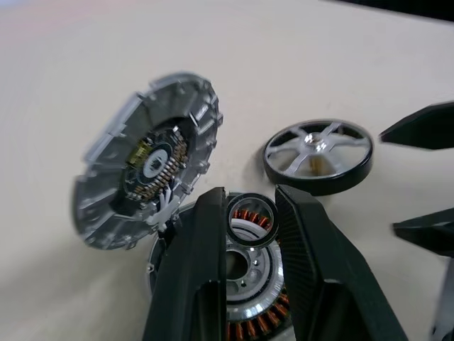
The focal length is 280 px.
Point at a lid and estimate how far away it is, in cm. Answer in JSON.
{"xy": [147, 160], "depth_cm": 13.4}
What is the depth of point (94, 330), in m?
0.157
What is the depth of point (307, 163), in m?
0.213
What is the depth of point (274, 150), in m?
0.233
